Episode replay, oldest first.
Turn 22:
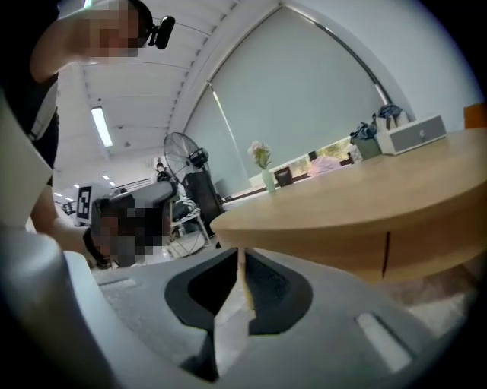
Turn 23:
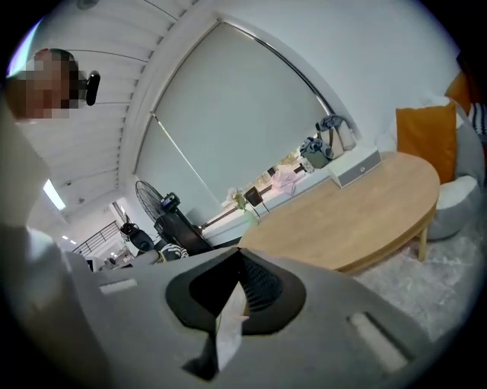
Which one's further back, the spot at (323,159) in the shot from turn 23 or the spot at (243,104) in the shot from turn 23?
Farther: the spot at (243,104) in the shot from turn 23
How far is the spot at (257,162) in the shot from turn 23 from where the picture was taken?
4.2 feet.
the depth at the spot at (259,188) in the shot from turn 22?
Looks like 5.3 feet.
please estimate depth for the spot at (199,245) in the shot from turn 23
I'd say 4.5 feet.
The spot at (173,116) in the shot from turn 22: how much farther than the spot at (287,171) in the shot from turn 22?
The spot at (173,116) in the shot from turn 22 is 3.9 feet farther back.
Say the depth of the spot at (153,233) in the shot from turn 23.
Roughly 8.5 feet.
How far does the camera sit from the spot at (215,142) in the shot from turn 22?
Close to 6.1 feet.
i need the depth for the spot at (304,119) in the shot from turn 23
That's 3.1 feet.
